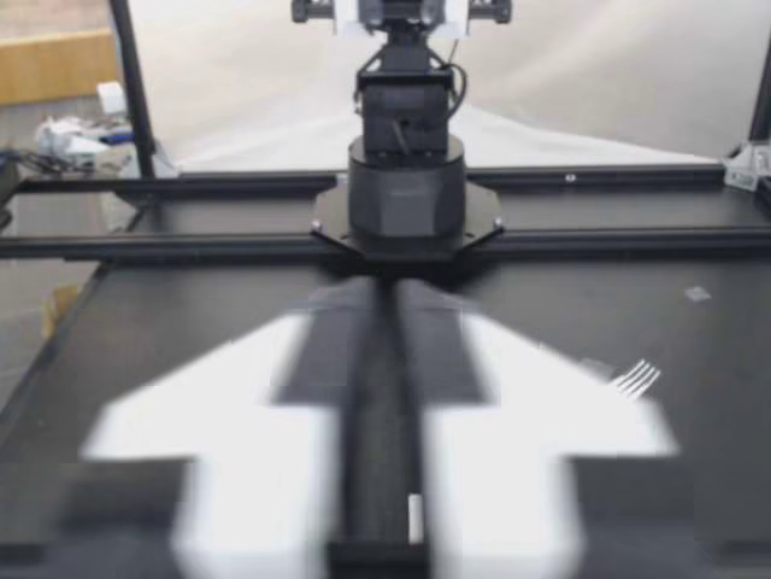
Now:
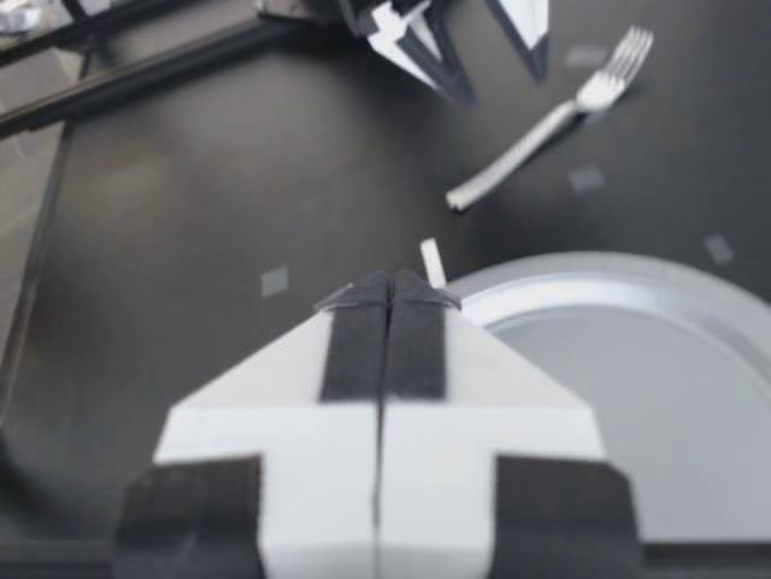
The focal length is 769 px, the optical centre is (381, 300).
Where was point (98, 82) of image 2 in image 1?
[144, 240]
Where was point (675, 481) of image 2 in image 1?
out of view
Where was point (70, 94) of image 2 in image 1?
[113, 241]
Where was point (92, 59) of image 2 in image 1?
[143, 217]
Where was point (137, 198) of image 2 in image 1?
[148, 357]
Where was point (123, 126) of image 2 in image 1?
[155, 285]
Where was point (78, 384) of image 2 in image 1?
[30, 523]
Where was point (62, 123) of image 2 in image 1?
[96, 264]
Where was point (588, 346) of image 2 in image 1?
out of view
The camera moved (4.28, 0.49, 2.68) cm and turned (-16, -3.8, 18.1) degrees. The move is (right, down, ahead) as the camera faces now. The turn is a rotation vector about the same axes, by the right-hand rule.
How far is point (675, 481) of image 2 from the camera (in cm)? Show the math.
In image 1: out of view, so can't triangulate
Depth by eye ≈ 35.0 cm
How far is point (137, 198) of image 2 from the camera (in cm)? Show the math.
In image 1: (148, 357)
Lens distortion: small
Without the rotation = (148, 357) rotated by (16, 3.8, -18.1) degrees = (196, 206)
Shift in x = 196 - 137 = 59 px
Pixels from centre = 196 - 381 = -185 px
Depth = (focal length * move right - pixels from centre * move ahead) / shift = (769 * 4.28 - (-185) * 2.68) / 59 = (3291.32 - (-495.8)) / 59 = 3787.12 / 59 = 64.2 cm
